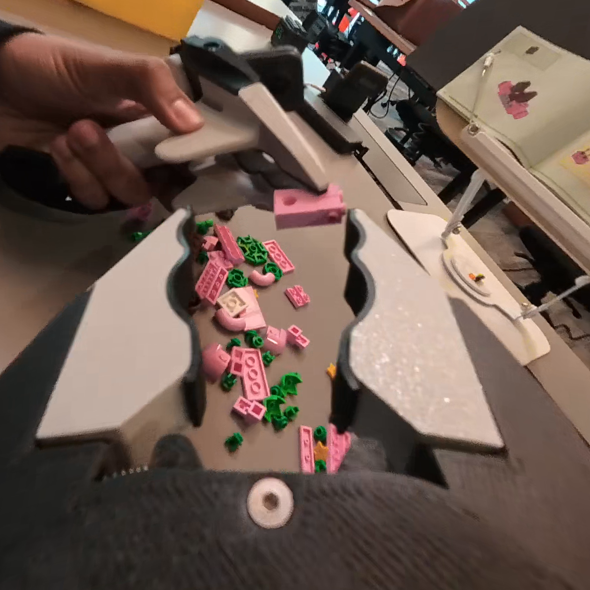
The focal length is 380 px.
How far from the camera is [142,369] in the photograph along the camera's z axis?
0.073 metres

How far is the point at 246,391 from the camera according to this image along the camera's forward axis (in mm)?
222

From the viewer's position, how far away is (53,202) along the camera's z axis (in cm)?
19.2

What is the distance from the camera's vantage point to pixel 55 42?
157mm

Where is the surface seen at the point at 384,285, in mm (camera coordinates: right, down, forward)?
(22, -4, 96)

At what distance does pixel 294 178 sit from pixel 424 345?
99mm

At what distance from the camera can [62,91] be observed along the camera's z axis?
0.528 feet

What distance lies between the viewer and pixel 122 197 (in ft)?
0.609

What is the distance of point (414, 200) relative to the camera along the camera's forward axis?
1.898 ft

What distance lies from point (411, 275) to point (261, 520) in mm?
66

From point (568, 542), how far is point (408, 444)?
0.022m

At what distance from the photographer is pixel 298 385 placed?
25.1cm

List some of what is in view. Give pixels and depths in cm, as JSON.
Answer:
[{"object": "pink brick", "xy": [307, 206], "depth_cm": 14.2}, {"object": "grey table", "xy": [319, 338], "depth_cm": 28.6}]

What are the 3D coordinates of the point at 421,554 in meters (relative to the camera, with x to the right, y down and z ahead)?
(0.015, 0.030, 0.052)

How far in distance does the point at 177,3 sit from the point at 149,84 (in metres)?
0.375
